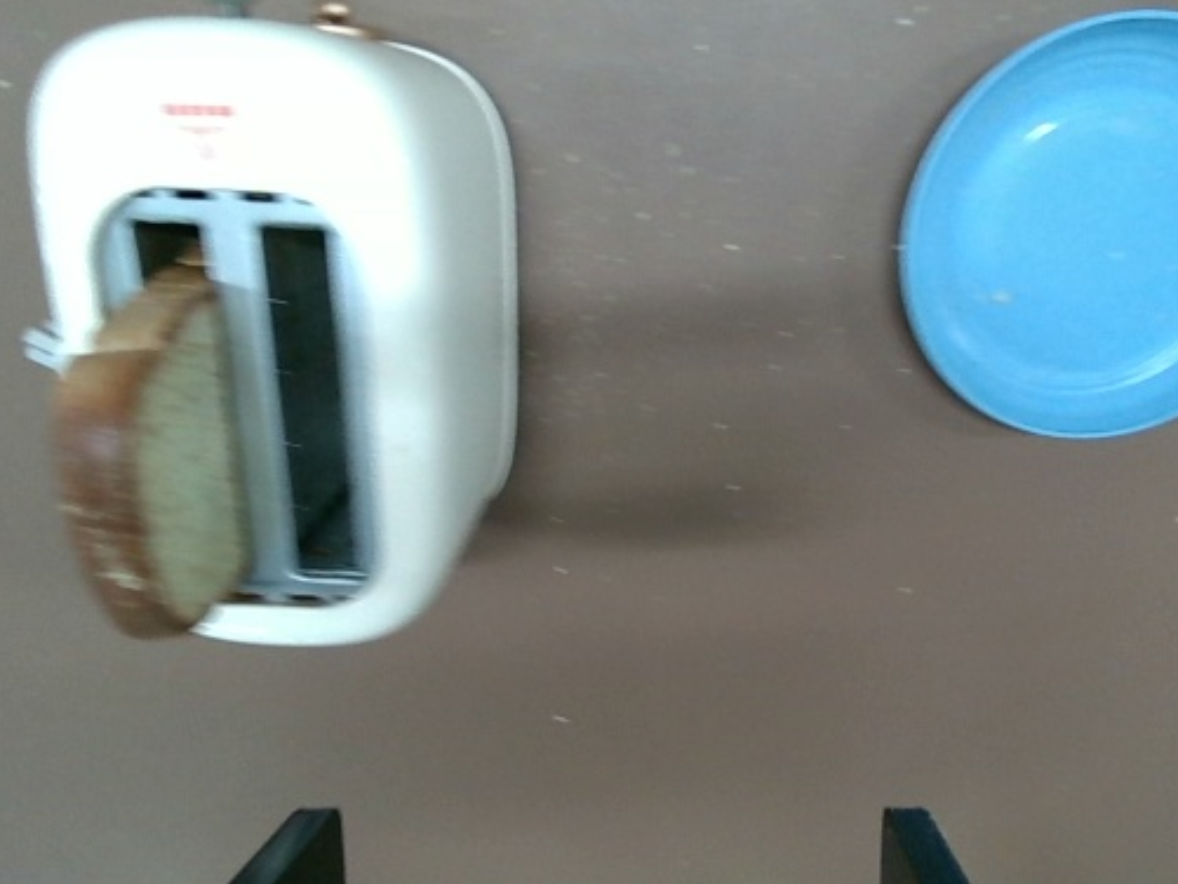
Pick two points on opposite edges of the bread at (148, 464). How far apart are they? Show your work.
Real span: about 10.2 cm
Edges: (130, 302), (168, 634)
Span in pixels = sqrt((168 - 130)^2 + (634 - 302)^2) = 334 px
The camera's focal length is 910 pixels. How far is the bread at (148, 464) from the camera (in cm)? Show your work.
Depth = focal length * real span / span in pixels = 910 * 10.2 / 334 = 27.8 cm
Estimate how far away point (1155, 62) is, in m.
0.413
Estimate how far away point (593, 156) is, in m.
0.438
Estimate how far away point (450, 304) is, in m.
0.325
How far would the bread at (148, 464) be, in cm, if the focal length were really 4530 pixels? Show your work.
Depth = focal length * real span / span in pixels = 4530 * 10.2 / 334 = 138.3 cm
